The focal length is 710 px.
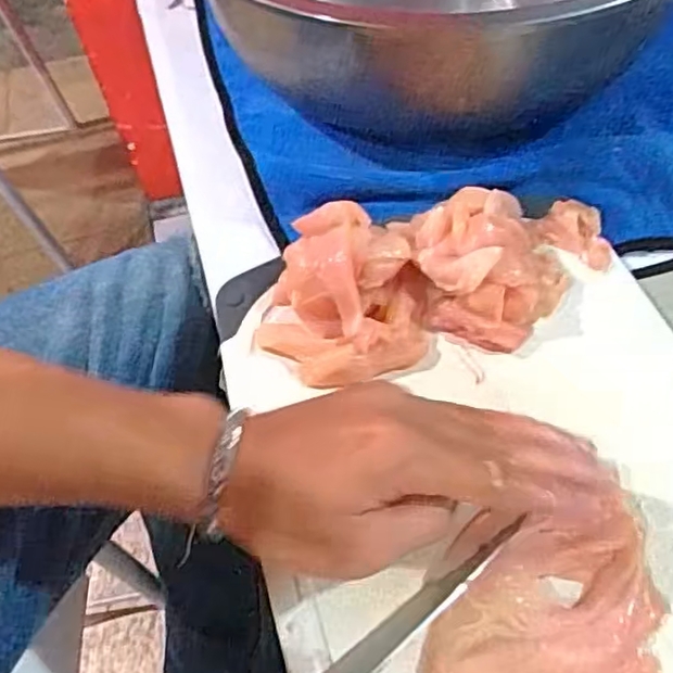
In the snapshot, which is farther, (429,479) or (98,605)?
(98,605)

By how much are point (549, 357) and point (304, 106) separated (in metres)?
0.244

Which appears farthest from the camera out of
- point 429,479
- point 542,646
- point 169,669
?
point 169,669

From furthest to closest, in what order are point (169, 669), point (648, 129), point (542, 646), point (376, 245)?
1. point (169, 669)
2. point (648, 129)
3. point (376, 245)
4. point (542, 646)

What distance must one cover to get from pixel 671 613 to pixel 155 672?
65.5 centimetres

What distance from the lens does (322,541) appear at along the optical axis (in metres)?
0.267

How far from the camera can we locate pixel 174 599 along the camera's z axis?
1.820 feet

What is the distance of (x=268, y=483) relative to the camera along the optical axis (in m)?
0.278

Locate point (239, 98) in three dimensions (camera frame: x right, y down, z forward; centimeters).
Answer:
(-6.8, -16.7, 49.9)

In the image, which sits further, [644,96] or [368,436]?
[644,96]

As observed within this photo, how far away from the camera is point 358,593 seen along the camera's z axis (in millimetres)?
319

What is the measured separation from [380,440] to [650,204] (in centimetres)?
26.9

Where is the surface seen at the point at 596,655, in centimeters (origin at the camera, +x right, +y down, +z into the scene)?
(10.6, 13.0, 28.9)

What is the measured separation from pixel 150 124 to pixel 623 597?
3.021 feet

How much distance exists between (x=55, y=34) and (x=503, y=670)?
2099 mm

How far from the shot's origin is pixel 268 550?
0.281 m

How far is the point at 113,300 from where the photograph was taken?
16.99 inches

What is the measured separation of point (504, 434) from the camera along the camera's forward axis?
293 millimetres

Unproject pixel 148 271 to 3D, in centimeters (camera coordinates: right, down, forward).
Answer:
(-12.0, -4.1, 45.3)

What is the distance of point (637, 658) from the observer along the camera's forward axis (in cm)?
29.0

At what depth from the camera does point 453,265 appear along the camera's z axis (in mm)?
365

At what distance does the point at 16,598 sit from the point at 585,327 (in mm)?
327

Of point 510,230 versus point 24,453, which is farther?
point 510,230
